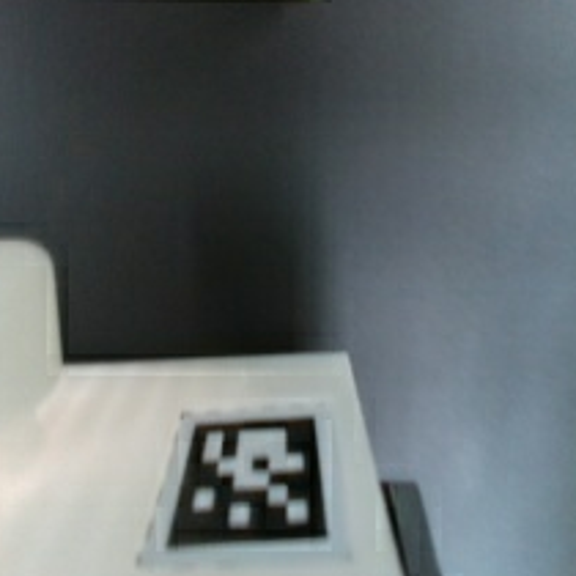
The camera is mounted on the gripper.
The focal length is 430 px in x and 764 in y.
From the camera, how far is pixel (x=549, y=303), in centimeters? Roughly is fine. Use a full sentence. Pixel (x=549, y=303) has a depth from the camera of 10 centimeters.
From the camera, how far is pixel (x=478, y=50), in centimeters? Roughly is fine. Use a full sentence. Pixel (x=478, y=50) has a depth from the camera of 9 centimeters.
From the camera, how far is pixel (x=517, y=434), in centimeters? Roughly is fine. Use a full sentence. Pixel (x=517, y=434) has a depth from the camera of 10 centimeters.
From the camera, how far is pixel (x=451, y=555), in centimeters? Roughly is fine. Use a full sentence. Pixel (x=451, y=555) has a depth from the camera of 11 centimeters.
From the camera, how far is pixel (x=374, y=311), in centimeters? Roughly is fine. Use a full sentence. Pixel (x=374, y=311) has a depth from the camera of 10 centimeters.
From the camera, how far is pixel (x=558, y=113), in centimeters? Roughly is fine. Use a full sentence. Pixel (x=558, y=113) has a depth from the camera of 9 centimeters.
